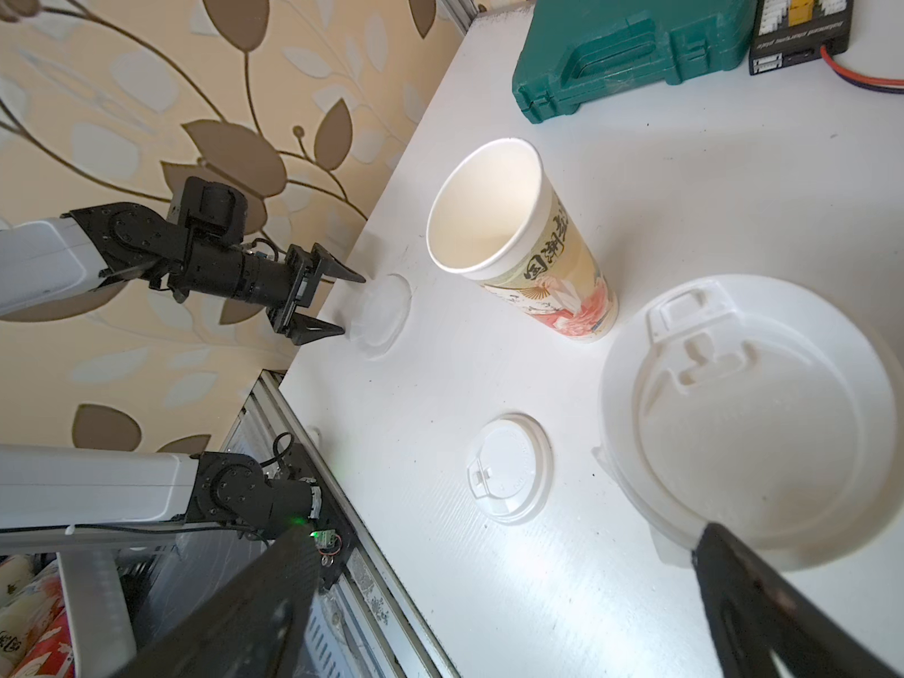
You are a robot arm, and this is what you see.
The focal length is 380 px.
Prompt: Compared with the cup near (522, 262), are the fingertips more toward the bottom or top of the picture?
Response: bottom

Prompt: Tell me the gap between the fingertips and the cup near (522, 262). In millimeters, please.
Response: 157 millimeters

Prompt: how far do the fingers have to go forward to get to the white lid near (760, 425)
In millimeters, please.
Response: 29 millimeters

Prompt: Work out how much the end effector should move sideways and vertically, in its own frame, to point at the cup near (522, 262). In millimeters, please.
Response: right by 12 millimeters, then up by 22 millimeters

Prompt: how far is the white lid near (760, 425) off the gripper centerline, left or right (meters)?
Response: right by 0.08 meters

